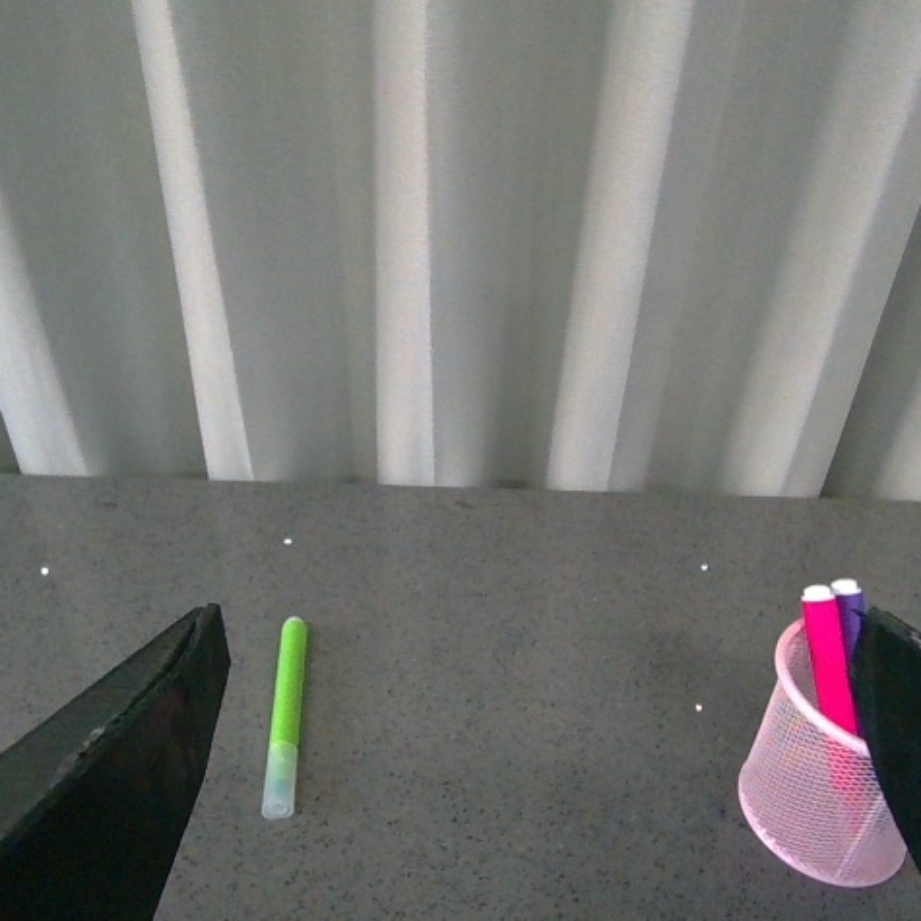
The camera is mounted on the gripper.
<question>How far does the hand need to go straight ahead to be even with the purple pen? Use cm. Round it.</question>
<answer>20 cm.</answer>
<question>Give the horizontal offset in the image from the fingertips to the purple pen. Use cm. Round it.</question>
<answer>17 cm right.</answer>
